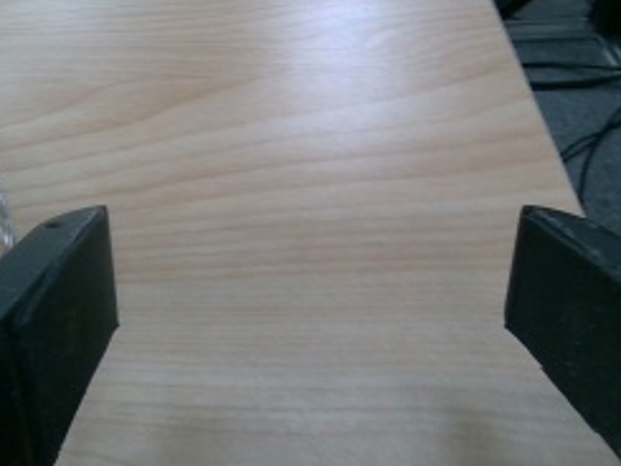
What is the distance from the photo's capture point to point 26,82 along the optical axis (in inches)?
7.77

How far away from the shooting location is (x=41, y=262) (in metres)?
0.08

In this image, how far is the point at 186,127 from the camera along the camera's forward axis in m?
0.18

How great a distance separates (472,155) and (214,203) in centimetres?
7.8

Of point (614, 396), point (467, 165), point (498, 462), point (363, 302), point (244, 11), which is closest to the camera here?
point (614, 396)

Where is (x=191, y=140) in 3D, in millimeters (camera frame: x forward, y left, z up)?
(175, 38, 30)

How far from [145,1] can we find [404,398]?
7.71 inches

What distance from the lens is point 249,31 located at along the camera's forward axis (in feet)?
0.70

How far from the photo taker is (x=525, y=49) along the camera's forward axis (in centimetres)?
112.9

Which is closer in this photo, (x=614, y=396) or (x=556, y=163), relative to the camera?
(x=614, y=396)

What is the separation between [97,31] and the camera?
8.52 inches

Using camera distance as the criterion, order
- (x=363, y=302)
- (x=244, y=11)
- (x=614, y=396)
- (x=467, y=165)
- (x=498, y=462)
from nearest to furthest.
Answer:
(x=614, y=396) → (x=498, y=462) → (x=363, y=302) → (x=467, y=165) → (x=244, y=11)

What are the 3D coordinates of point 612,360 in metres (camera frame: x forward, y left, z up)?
(0.075, -0.040, -0.017)

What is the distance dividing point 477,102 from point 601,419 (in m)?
0.13

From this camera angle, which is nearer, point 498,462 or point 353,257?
point 498,462

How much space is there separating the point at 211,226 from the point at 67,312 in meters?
0.08

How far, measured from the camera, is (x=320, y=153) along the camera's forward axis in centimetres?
16.9

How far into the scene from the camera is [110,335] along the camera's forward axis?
0.313ft

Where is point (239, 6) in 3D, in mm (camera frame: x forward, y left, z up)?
(224, 30, 94)

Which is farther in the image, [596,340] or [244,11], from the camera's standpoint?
[244,11]

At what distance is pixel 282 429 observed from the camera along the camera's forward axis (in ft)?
0.39

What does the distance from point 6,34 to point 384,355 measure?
20.1 cm

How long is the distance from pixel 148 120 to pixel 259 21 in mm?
67
